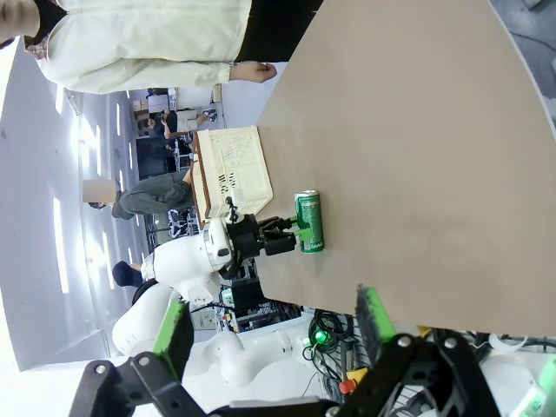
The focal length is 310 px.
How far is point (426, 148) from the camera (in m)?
0.37
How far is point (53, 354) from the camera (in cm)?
200.3
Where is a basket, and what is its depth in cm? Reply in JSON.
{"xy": [228, 162], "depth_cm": 92.8}
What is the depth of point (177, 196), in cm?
204.0
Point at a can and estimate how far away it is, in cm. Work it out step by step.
Pixel: (307, 200)
Edges: (306, 190), (311, 252)
Span in the image = √((311 - 306)² + (252 - 190)²) = 62 px
Real span ≈ 13.8 cm
Distance from the camera = focal length × real span / span in the image = 310 × 13.8 / 62 = 69.0 cm
